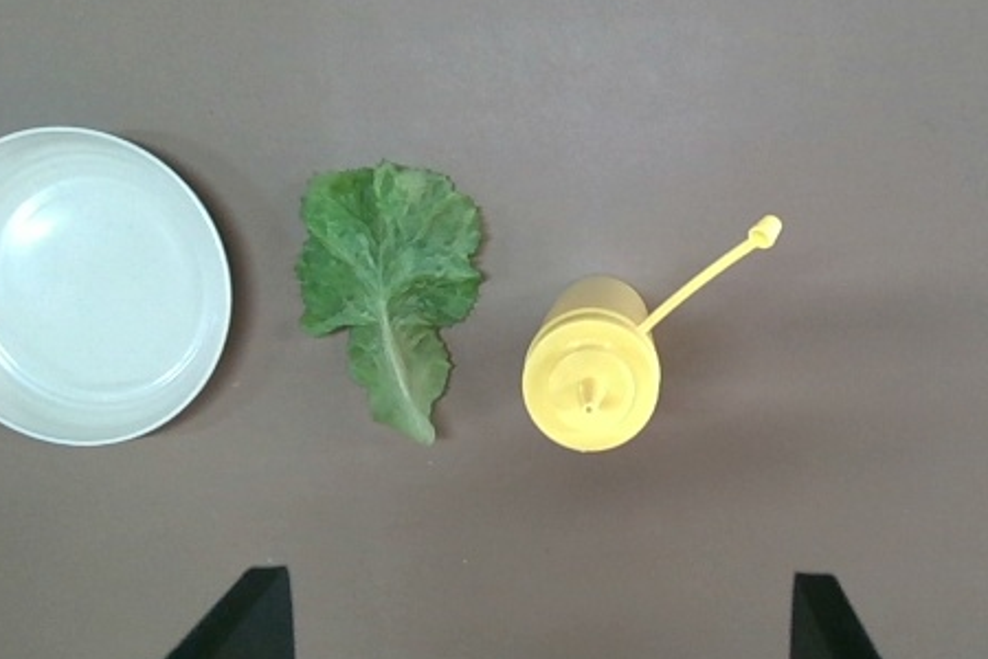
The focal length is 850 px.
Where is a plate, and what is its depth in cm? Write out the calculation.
Position in the image: (71, 275)
Endpoints: (71, 128), (71, 444)
Apparent size = 444 − 128 = 316 px
Real size ≈ 19.8 cm
Depth = focal length × real size ÷ apparent size = 850 × 19.8 ÷ 316 = 53.3 cm
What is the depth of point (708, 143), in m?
0.527
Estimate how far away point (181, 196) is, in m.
0.520
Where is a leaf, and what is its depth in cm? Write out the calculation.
Position in the image: (389, 275)
Endpoints: (351, 375), (414, 169)
Apparent size = √((414 − 351)² + (375 − 169)²) = 215 px
Real size ≈ 13.6 cm
Depth = focal length × real size ÷ apparent size = 850 × 13.6 ÷ 215 = 53.8 cm
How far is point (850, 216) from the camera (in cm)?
53.0
